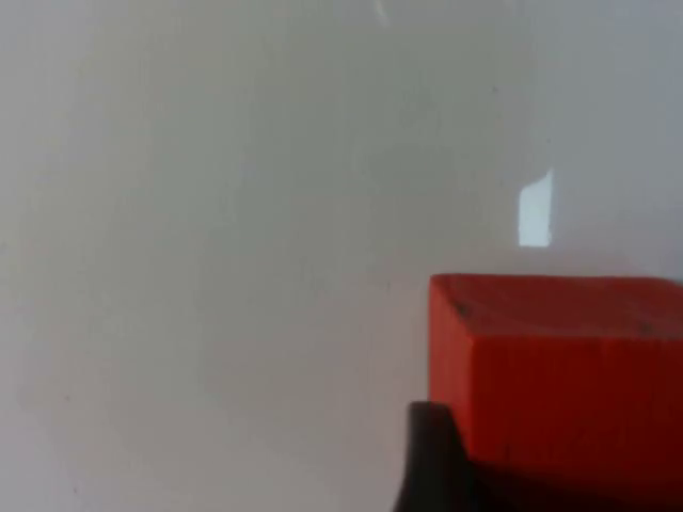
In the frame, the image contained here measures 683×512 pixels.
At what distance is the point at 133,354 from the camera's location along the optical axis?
157mm

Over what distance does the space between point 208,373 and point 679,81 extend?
123 mm

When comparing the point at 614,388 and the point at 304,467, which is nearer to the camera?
the point at 614,388

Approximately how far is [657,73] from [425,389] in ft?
0.279

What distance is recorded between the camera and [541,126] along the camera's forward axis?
14.2 centimetres

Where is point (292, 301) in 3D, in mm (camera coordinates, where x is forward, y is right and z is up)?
(152, -11, -6)

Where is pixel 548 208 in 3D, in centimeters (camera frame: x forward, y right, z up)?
(14.4, 4.6, 1.5)

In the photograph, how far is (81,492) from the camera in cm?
16.4

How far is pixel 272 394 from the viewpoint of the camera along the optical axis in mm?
156

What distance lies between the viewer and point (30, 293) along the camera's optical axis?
157 mm

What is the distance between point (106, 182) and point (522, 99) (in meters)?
0.095

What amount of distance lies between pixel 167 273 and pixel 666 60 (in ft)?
0.391

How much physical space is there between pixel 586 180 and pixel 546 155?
10 mm

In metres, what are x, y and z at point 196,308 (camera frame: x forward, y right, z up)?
(0.154, -0.034, -0.008)

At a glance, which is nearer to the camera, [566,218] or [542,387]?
[542,387]

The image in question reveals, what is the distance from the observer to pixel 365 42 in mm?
142

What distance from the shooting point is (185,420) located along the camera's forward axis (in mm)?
159

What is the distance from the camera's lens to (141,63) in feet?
0.481

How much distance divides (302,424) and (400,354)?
2.9 cm

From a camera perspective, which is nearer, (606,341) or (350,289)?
(606,341)

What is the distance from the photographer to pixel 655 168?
14.1 centimetres
